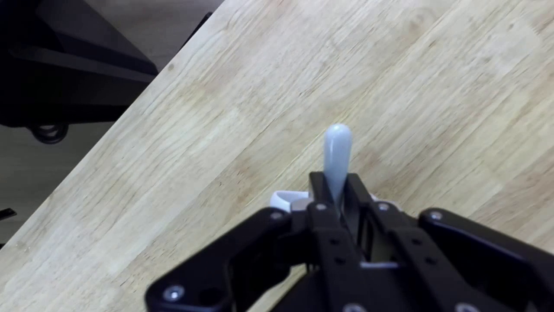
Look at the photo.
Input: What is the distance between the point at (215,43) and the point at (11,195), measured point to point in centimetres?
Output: 124.8 cm
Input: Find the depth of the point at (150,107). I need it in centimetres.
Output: 39.5 cm
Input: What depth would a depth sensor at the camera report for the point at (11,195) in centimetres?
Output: 118.1 cm
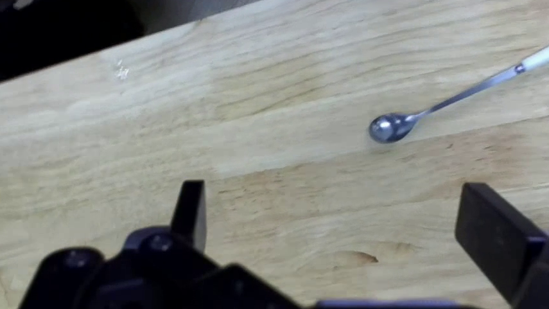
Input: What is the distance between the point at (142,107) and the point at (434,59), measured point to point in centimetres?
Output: 25.3 cm
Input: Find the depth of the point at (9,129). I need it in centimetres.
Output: 46.9 cm
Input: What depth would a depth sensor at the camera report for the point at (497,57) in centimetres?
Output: 35.4 cm
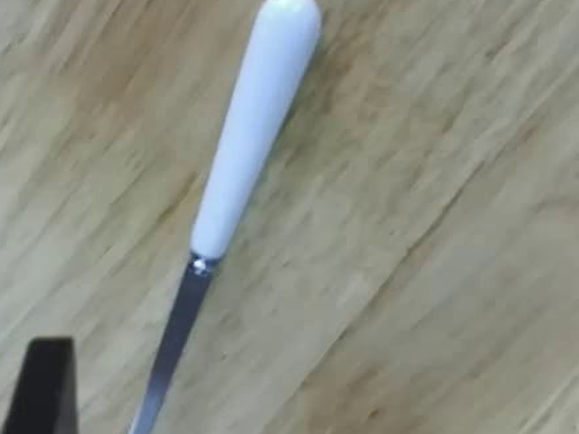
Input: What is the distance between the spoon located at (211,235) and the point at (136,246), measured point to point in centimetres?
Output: 2.1 cm
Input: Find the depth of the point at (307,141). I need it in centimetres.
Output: 22.2 cm
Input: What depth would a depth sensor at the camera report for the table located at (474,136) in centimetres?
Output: 22.5 cm
